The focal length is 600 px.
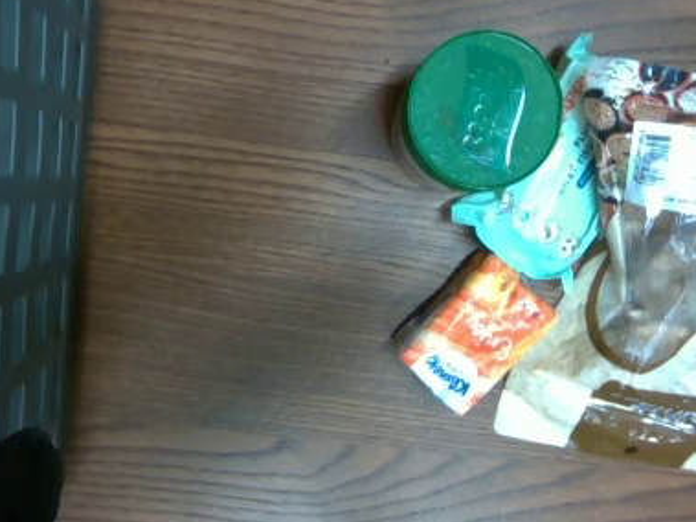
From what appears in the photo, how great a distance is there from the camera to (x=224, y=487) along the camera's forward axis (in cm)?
34.6

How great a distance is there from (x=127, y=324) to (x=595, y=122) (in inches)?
10.63

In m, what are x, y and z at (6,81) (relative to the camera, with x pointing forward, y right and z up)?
(0.212, -0.119, 0.063)

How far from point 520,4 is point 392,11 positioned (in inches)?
2.79

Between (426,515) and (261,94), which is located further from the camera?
(426,515)

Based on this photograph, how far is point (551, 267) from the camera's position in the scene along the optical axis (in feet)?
1.004

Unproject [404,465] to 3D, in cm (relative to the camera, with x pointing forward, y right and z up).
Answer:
(34.5, 3.3, -11.8)

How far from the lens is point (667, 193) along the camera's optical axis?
279mm

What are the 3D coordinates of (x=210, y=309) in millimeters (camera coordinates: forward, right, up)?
(336, -76, -27)

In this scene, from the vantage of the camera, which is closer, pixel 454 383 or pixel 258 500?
pixel 454 383

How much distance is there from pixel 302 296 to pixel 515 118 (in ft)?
0.508

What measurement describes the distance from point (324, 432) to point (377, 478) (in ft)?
0.136

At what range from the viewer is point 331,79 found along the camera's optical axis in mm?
323

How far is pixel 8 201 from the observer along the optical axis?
0.225 metres

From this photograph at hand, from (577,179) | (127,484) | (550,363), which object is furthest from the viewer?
(127,484)

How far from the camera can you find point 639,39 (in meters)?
0.321

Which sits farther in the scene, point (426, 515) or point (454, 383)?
point (426, 515)

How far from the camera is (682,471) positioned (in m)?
0.346

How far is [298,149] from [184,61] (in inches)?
3.00

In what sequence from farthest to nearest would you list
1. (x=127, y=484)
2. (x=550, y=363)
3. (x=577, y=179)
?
1. (x=127, y=484)
2. (x=550, y=363)
3. (x=577, y=179)

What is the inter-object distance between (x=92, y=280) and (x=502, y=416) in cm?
24.2

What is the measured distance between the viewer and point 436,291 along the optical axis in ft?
1.100

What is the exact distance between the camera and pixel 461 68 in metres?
0.237
